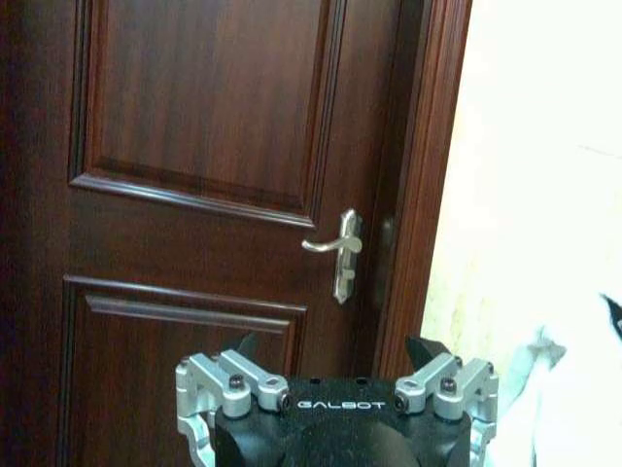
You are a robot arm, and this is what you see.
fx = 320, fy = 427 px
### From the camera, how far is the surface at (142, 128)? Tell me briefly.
The depth of the surface at (142, 128) is 60.7 cm.

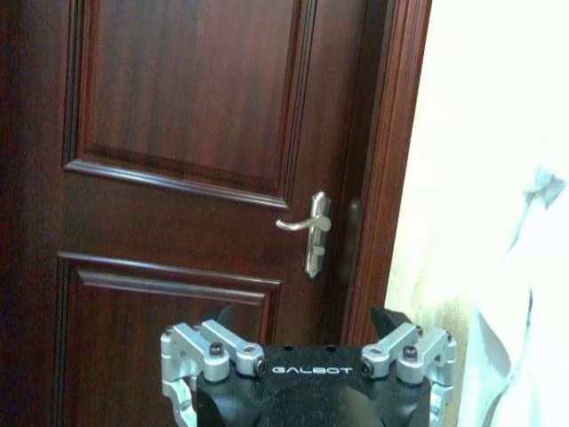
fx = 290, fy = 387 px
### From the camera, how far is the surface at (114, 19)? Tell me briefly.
The depth of the surface at (114, 19) is 58.1 cm.

